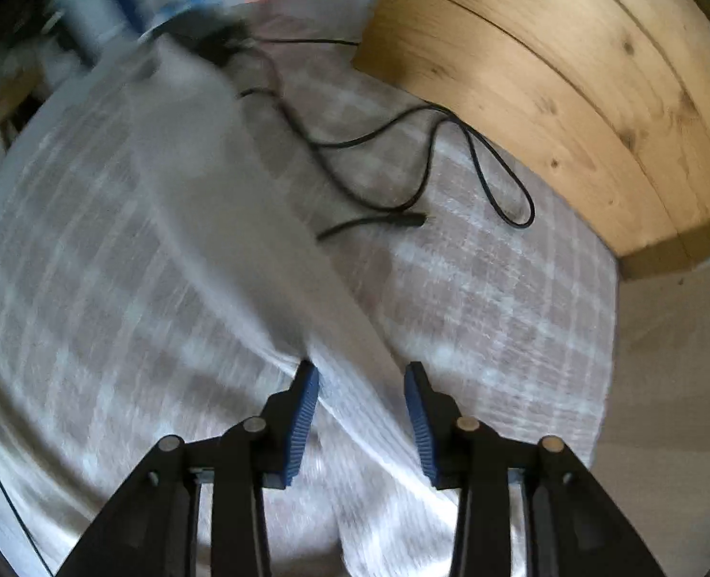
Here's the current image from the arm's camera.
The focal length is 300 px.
Report the depth value at the sleeve at (244, 222).
1: 1.3 inches
2: 2.7 inches
3: 5.5 inches
4: 11.3 inches

3: 5.5 inches

Report the depth value at pixel (206, 313).
1: 5.4 inches
2: 10.0 inches
3: 18.5 inches
4: 34.3 inches

1: 5.4 inches

Report the depth value at pixel (318, 458).
1: 11.3 inches
2: 5.3 inches
3: 7.7 inches

2: 5.3 inches

Report the depth value at pixel (275, 79).
1: 4.0 inches
2: 2.2 inches
3: 7.3 inches

3: 7.3 inches

Report the depth value at pixel (531, 400).
1: 6.6 inches
2: 14.1 inches

1: 6.6 inches

Report the depth value at pixel (145, 260).
1: 1.2 inches
2: 11.0 inches
3: 2.5 inches
4: 5.3 inches

4: 5.3 inches

